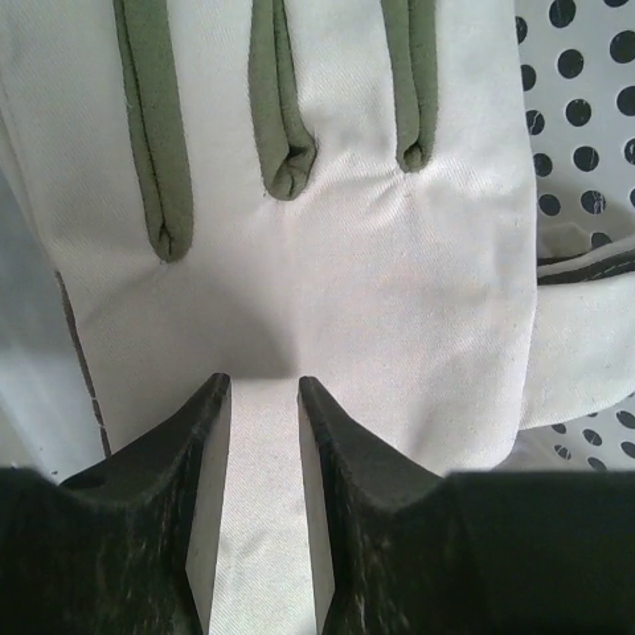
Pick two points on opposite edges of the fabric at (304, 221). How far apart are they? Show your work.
Real span ~ 12.9 cm
Endpoints: (82, 344), (522, 101)
Span in the image = sqrt((522 - 82)**2 + (344 - 101)**2) = 503 px
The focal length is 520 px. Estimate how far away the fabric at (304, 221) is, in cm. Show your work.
Depth = focal length * real span / span in the image = 520 * 12.9 / 503 = 13.3 cm
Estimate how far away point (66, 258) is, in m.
0.111
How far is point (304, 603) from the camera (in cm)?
16.5
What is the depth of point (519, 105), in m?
0.137
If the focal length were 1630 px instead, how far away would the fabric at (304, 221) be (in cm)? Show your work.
Depth = focal length * real span / span in the image = 1630 * 12.9 / 503 = 41.8 cm
